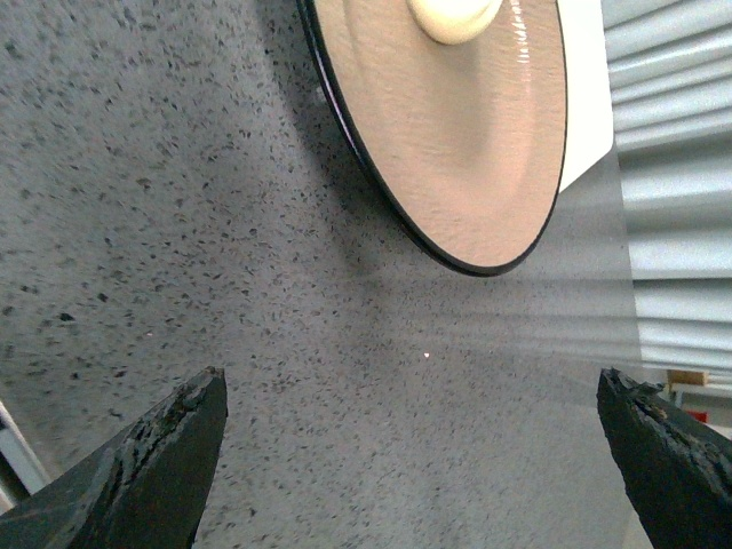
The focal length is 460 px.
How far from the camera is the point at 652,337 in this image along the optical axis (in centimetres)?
68.1

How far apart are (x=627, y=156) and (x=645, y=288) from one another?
202 millimetres

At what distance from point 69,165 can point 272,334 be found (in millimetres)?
85

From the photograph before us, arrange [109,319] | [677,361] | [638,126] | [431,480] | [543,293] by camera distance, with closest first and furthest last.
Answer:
1. [109,319]
2. [431,480]
3. [543,293]
4. [638,126]
5. [677,361]

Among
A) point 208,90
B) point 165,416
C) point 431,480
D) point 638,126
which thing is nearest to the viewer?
point 165,416

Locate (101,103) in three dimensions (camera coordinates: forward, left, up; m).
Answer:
(0.130, 0.076, 0.051)

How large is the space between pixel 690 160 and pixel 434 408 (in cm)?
54.1

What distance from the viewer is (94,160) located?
12.8cm

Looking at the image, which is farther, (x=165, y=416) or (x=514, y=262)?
(x=514, y=262)

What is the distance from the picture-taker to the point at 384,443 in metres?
0.22

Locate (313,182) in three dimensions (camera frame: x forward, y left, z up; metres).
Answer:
(0.191, 0.022, 0.041)

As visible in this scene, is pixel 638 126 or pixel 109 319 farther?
pixel 638 126

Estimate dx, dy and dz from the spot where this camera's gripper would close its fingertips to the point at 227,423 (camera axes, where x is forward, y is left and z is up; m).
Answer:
(0.057, 0.056, -0.027)

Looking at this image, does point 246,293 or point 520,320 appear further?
point 520,320

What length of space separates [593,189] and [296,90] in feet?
1.40

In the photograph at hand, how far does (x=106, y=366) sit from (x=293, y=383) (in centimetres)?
6.9

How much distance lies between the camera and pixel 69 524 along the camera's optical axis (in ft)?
0.19

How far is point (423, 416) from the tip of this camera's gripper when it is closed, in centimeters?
15.5

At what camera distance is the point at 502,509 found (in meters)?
0.31

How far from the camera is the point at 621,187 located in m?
0.61

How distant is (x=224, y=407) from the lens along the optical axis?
0.324ft

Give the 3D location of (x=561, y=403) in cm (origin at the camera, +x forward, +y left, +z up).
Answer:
(40.6, -17.4, -11.0)

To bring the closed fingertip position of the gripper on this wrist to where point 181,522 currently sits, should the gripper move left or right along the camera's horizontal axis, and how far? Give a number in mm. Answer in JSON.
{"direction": "left", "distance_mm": 41}

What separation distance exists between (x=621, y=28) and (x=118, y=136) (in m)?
0.61

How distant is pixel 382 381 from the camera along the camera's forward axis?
0.722 feet

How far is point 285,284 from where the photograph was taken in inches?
6.99

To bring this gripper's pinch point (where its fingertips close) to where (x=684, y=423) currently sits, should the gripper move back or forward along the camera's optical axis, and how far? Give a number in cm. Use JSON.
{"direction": "back", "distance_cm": 2.0}
